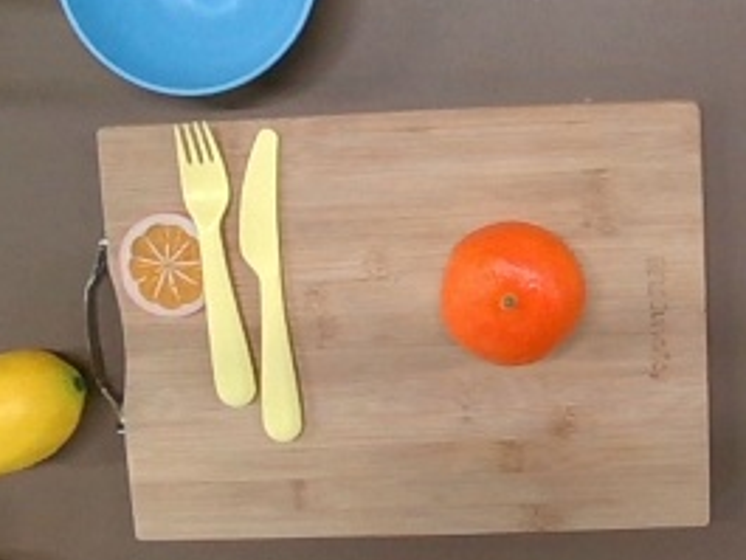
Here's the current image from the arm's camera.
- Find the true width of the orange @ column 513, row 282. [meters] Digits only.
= 0.071
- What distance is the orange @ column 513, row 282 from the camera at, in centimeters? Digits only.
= 53.8
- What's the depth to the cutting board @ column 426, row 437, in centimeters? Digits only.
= 60.8
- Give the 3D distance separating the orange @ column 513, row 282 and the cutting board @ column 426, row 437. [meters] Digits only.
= 0.125
